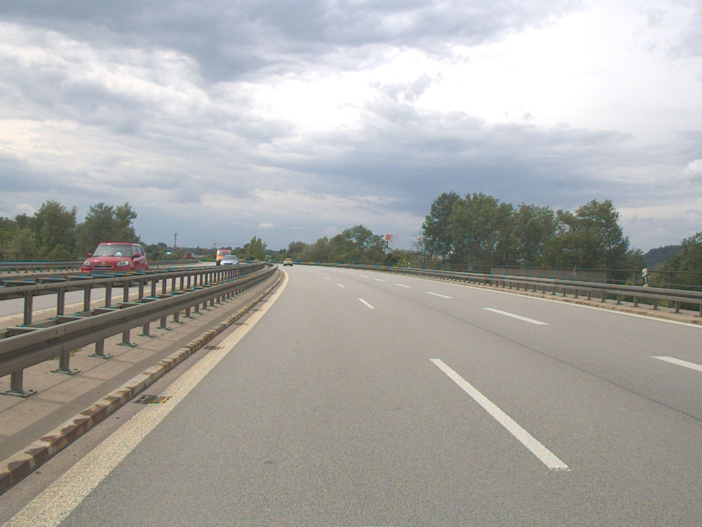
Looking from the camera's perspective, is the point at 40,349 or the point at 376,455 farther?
the point at 40,349

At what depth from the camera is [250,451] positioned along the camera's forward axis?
575 centimetres

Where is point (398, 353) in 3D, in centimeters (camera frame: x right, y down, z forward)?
(76, 138, 1163)

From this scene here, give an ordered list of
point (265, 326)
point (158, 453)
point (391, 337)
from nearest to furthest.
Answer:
point (158, 453) → point (391, 337) → point (265, 326)

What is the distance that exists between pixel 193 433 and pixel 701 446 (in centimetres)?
422

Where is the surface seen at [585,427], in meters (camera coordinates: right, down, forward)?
(2.14, 1.43, 6.72)

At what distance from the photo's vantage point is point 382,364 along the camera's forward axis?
10.5 m

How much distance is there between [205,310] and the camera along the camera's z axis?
18362mm

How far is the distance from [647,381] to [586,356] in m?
2.47

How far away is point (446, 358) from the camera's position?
11194 mm

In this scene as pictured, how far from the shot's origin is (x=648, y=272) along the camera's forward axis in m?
22.4

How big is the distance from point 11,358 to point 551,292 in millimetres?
27810

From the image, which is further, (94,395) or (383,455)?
(94,395)

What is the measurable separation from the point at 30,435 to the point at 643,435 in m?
5.10

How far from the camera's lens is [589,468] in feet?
17.6

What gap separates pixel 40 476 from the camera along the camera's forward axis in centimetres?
502

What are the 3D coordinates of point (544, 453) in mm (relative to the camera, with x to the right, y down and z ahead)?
(1513, 1413, 5723)

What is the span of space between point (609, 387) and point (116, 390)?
18.8 feet

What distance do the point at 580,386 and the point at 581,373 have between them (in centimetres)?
112

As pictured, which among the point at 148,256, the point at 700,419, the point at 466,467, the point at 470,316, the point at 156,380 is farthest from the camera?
the point at 148,256

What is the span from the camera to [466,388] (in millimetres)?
8574

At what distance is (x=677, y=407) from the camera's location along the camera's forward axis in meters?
7.56

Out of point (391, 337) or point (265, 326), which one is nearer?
point (391, 337)
